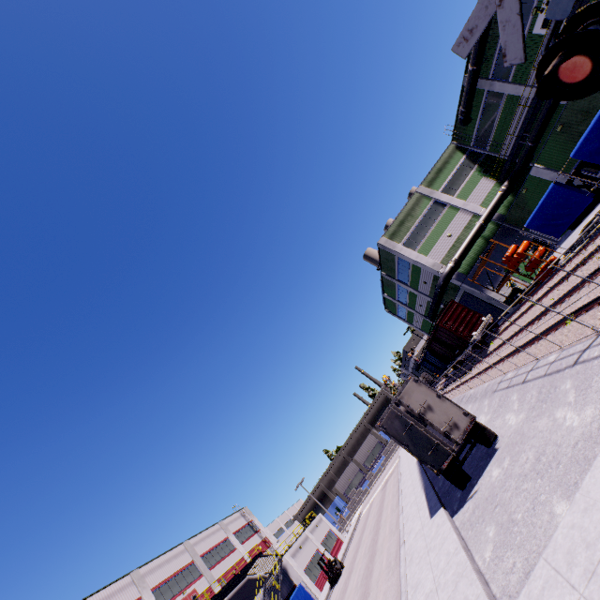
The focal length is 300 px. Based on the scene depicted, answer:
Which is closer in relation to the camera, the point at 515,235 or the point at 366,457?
the point at 515,235

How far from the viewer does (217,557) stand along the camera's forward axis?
124 feet

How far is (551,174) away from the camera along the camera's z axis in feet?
78.8

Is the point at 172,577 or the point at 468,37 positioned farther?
the point at 172,577

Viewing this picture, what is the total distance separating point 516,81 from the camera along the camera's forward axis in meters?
27.5

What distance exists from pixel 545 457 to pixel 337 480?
8360cm

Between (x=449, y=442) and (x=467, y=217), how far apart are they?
92.4ft

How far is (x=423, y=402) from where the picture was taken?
1245 centimetres

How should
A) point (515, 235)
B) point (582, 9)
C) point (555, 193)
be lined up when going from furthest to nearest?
point (515, 235)
point (555, 193)
point (582, 9)

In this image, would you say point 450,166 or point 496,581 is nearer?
point 496,581

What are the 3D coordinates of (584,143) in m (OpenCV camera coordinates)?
(12.66, -6.94, 13.34)

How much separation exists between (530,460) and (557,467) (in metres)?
1.61

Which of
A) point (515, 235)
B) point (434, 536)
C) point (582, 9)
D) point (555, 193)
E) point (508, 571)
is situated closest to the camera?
point (582, 9)

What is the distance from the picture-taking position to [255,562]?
4116 centimetres

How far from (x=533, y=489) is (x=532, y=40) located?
3368 cm

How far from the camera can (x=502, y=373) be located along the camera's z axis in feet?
54.2

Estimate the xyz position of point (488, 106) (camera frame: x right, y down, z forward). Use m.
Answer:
(19.51, -19.99, 30.98)

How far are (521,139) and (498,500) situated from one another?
1362 inches

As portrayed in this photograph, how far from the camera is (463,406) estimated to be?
77.4 feet

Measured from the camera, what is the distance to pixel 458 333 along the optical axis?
29078 millimetres

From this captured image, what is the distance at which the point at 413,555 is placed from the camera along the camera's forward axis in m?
11.1

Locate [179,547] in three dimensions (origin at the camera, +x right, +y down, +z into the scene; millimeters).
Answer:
(-14193, 29103, 35344)

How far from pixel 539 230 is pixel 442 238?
14529mm
